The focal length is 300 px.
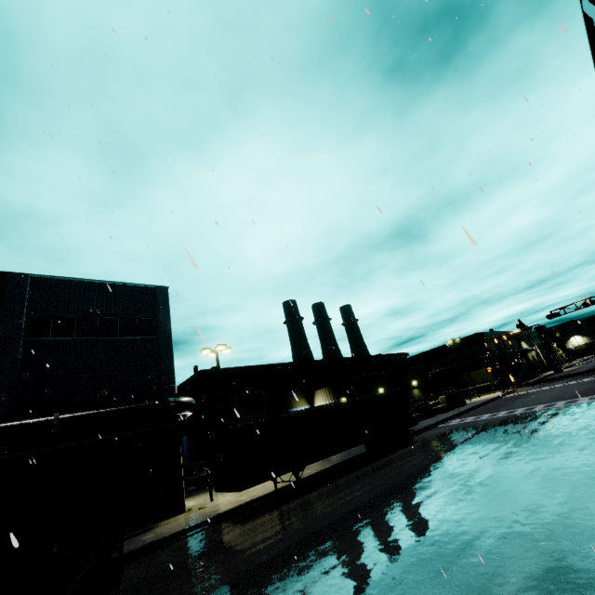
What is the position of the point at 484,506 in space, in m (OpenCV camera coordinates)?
(5.33, 5.94, 8.46)

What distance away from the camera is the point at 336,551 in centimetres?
806

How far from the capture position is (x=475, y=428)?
21906mm

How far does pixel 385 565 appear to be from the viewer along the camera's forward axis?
675cm

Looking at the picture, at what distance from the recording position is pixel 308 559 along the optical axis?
8055 mm

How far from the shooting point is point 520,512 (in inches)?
298

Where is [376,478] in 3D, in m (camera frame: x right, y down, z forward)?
(3.96, 9.00, 14.80)

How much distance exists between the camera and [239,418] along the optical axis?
32.8 metres

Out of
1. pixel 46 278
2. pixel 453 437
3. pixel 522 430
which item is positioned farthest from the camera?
pixel 453 437

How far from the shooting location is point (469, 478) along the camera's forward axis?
11195 millimetres

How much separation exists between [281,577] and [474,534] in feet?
15.9

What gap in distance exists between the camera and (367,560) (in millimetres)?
7195

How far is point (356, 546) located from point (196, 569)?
526cm

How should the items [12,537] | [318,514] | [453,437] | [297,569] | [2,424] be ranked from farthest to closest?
1. [453,437]
2. [2,424]
3. [318,514]
4. [297,569]
5. [12,537]

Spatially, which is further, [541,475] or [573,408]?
[573,408]

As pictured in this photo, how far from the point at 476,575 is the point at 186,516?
15667 millimetres

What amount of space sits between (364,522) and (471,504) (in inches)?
129

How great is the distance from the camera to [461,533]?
7.30 meters

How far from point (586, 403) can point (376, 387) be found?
19435 millimetres

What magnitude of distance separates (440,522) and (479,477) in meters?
3.97

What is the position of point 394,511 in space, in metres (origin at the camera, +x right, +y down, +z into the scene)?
(3.21, 7.07, 9.82)

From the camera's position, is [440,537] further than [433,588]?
Yes

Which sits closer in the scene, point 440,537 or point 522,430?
point 440,537
